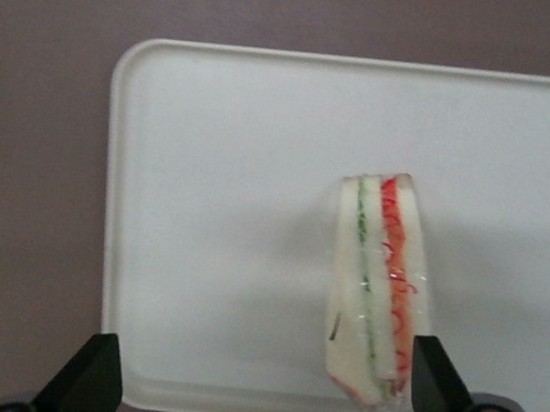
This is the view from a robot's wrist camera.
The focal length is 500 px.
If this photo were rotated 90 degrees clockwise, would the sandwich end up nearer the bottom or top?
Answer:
Bottom.
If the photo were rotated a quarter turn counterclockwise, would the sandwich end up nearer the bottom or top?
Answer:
Top.
